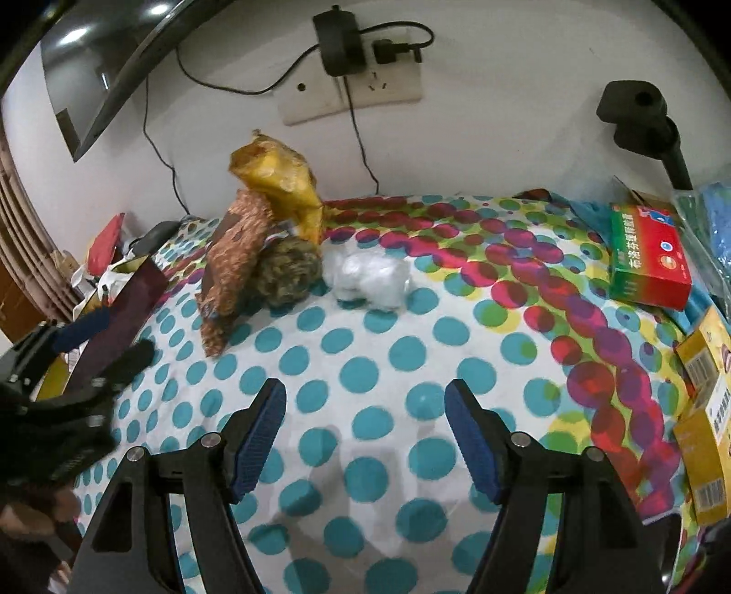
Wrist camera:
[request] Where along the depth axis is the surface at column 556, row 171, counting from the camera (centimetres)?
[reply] Somewhere near 23.1 centimetres.
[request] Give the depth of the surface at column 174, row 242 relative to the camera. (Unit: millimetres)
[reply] About 446 millimetres.
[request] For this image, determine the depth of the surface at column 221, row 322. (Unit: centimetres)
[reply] Maybe 20.8 centimetres.
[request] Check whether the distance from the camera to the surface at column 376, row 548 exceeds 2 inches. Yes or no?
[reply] Yes
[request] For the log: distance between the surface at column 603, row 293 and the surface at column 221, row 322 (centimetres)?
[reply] About 30.8 centimetres.
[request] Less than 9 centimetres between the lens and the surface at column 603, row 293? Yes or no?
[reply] No
